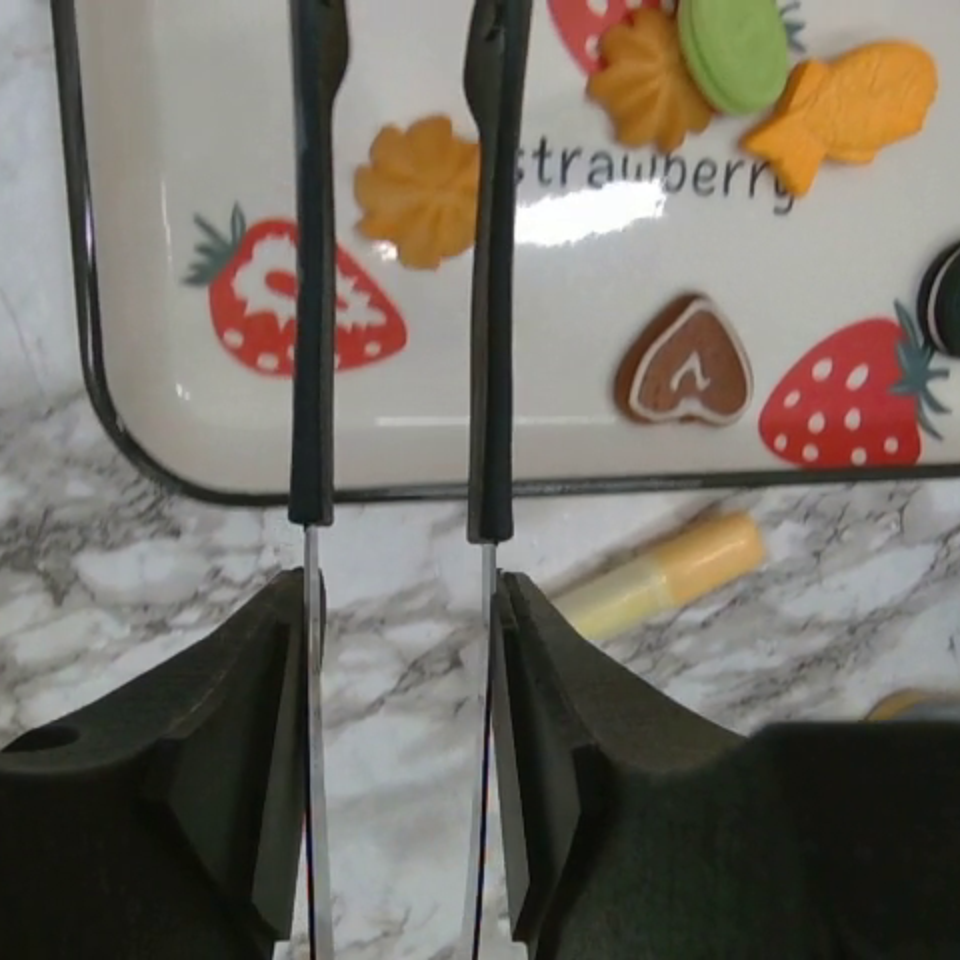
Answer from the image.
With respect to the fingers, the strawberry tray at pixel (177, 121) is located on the left.
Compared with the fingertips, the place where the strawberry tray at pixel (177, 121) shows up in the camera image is higher.
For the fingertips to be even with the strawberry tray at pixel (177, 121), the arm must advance 5 in.
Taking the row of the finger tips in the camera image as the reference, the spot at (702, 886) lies below it.
